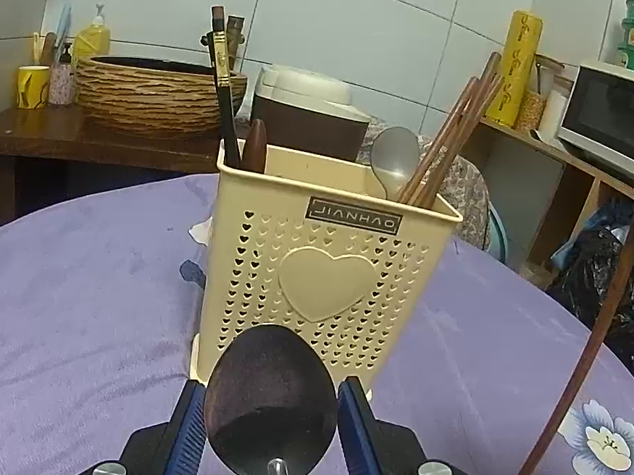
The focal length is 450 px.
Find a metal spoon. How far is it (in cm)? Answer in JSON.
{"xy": [394, 158], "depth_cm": 27.2}
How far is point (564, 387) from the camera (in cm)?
37.5
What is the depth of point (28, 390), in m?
0.244
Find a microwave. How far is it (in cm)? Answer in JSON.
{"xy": [616, 109], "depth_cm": 75.4}
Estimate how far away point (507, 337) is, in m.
0.433
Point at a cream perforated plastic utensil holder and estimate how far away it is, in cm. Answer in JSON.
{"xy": [309, 250], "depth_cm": 23.8}
